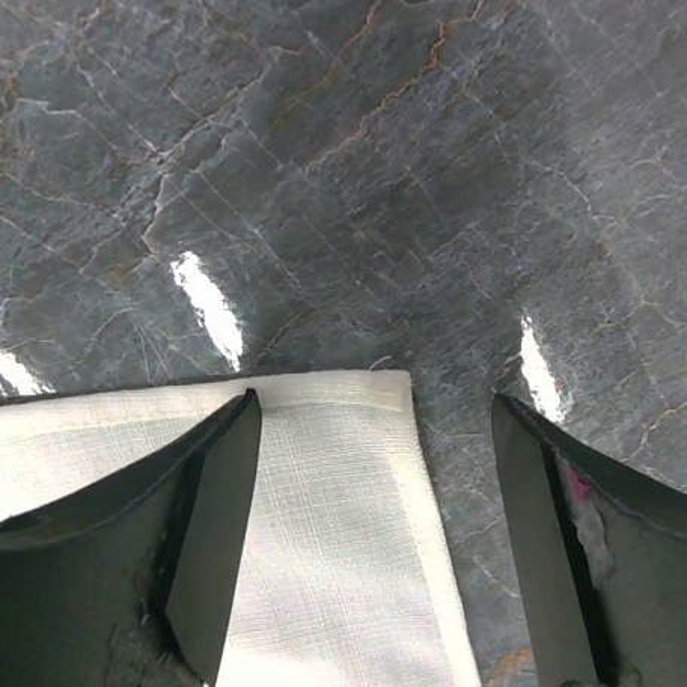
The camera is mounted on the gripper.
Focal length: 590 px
- how far is the hand from the cloth @ x=347, y=597 at the finger tips
[1] 3.5 cm
[2] 7.2 cm
- 2
